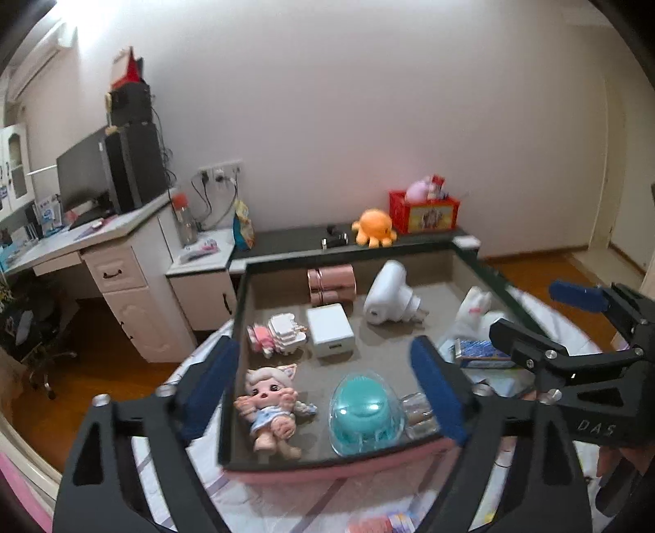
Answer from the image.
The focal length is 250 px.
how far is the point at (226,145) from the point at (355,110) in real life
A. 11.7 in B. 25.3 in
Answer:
B
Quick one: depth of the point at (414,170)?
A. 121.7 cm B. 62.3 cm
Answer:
A
